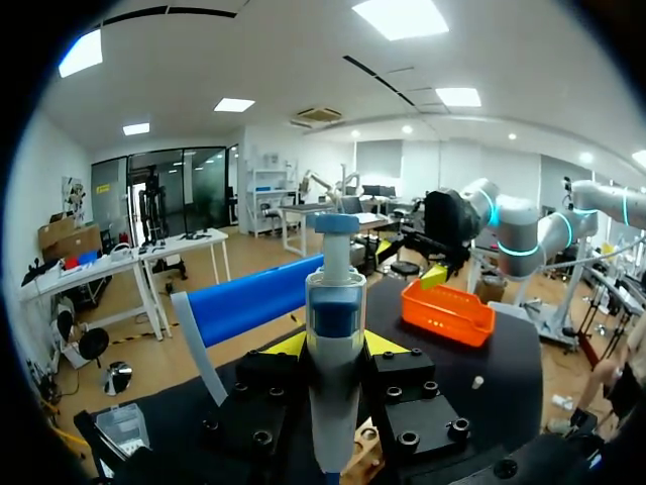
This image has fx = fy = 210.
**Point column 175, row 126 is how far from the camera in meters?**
It's about 3.01 m away.

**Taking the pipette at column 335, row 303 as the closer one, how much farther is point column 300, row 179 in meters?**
Roughly 5.16 m.

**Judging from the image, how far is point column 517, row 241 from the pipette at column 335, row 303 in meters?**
My estimate is 0.44 m.

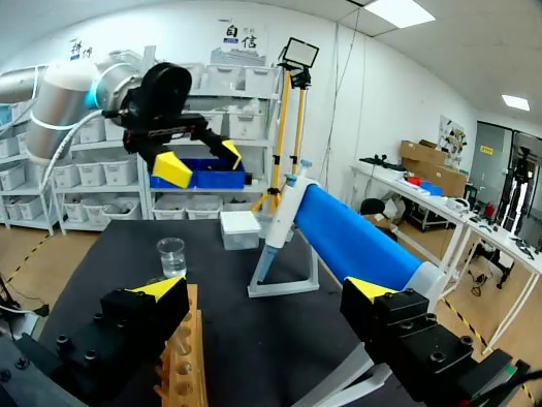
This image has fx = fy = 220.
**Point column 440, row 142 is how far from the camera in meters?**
It's about 3.07 m away.

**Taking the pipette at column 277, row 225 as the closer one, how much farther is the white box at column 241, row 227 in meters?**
Roughly 0.27 m.

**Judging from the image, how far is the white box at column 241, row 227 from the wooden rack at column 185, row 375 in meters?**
My estimate is 0.45 m.

